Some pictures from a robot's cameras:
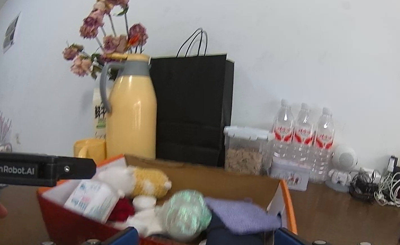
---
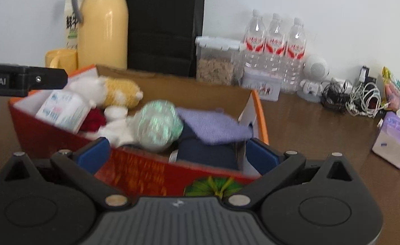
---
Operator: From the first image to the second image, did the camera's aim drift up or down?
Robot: down
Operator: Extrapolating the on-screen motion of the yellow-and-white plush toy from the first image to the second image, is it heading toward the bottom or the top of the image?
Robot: the top
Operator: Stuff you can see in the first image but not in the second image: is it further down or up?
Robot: up
